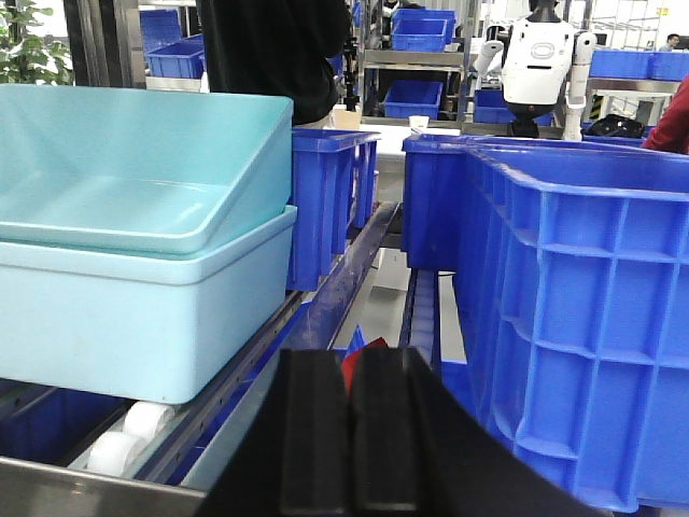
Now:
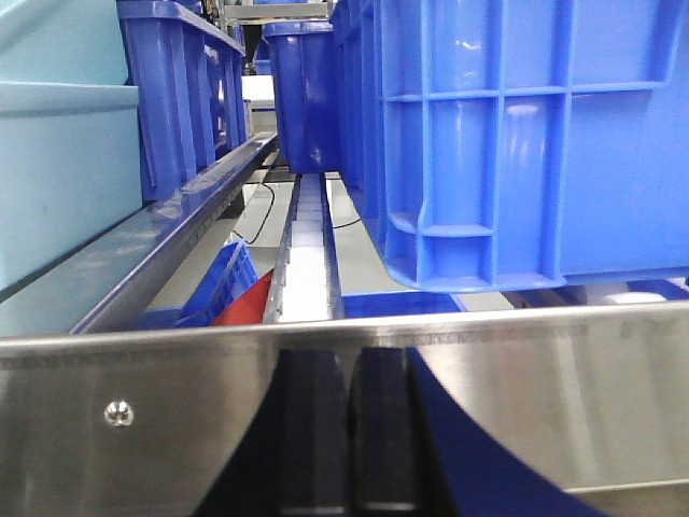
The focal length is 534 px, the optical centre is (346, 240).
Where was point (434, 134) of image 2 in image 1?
[538, 369]
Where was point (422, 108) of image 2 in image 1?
[530, 347]
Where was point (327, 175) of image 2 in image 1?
[441, 272]
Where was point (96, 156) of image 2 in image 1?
[261, 275]
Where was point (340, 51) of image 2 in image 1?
[469, 184]
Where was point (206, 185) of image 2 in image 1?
[339, 297]
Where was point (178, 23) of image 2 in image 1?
[335, 153]
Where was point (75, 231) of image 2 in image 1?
[239, 339]
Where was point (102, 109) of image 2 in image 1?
[271, 236]
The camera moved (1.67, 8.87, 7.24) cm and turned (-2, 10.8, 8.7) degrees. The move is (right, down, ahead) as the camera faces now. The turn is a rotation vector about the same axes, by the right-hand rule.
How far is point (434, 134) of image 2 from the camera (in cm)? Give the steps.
Same point in image 1: (538, 369)
Lens distortion: small
With the camera's turn undone = (538, 369) rotated by (2, -10.8, -8.7) degrees = (444, 322)
Parallax in y = 322 - 134 = 188 px
Pixels from centre = 322 - 240 = 82 px
Depth = (focal length × move down - pixels from centre × move ahead) / parallax = (534 × 8.87 - 82 × 7.24) / 188 = (4736.58 - 593.68) / 188 = 4142.9 / 188 = 22.0 cm
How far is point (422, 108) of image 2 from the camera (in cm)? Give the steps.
Same point in image 1: (530, 347)
Lens distortion: small
With the camera's turn undone = (530, 347) rotated by (2, -10.8, -8.7) degrees = (434, 303)
Parallax in y = 303 - 108 = 195 px
Pixels from centre = 303 - 240 = 63 px
Depth = (focal length × move down - pixels from centre × move ahead) / parallax = (534 × 8.87 - 63 × 7.24) / 195 = (4736.58 - 456.12) / 195 = 4280.46 / 195 = 22.0 cm
